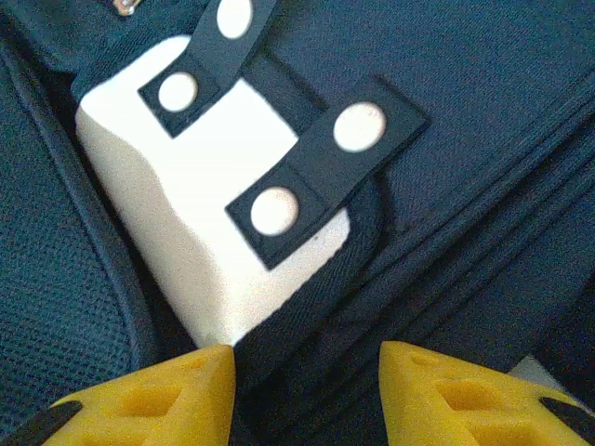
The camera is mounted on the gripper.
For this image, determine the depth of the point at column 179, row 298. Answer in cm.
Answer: 11.5 centimeters
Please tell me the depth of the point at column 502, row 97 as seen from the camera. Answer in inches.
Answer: 3.8 inches
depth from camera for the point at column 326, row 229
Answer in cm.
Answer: 10.2 centimeters
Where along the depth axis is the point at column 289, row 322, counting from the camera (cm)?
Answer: 9.8 centimeters
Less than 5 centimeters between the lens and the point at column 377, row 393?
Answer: no
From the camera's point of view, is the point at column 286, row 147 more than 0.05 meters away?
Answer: yes
